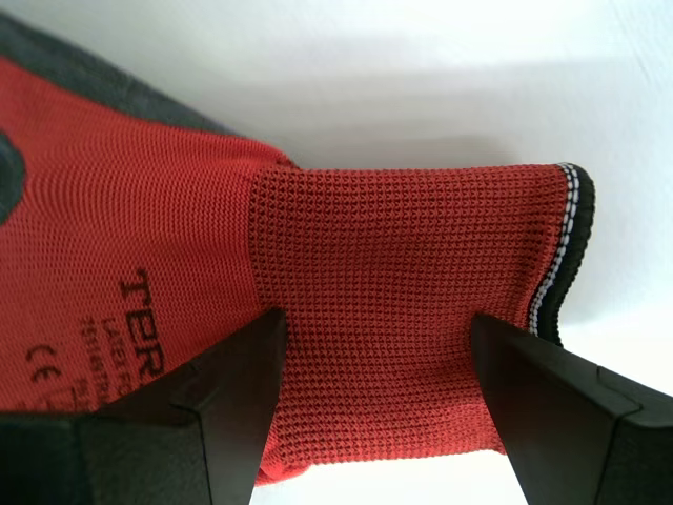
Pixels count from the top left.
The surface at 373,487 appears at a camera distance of 5.2 in.
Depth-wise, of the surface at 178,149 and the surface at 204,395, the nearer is the surface at 204,395.
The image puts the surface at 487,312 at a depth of 4.2 in.
